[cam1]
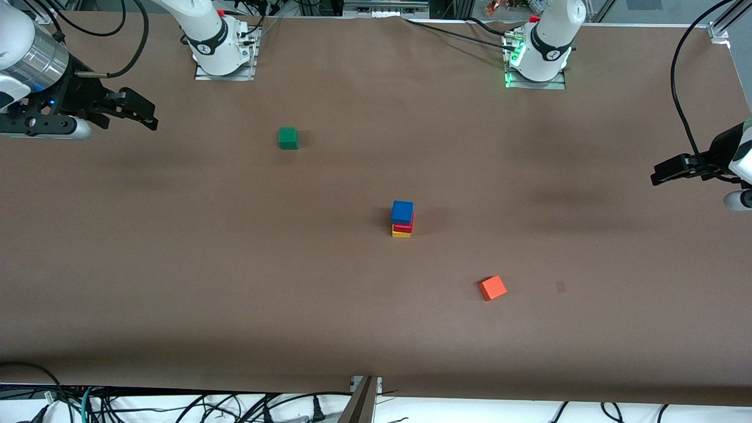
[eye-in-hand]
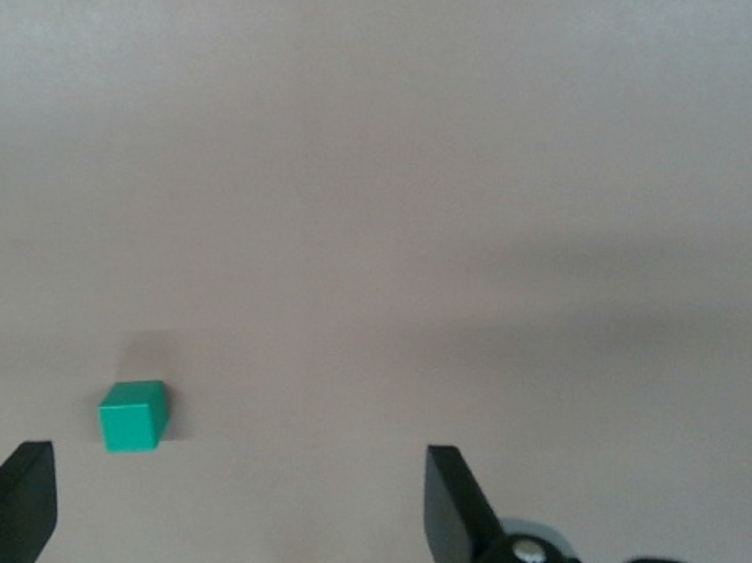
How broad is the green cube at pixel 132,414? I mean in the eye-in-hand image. about 6.7 cm
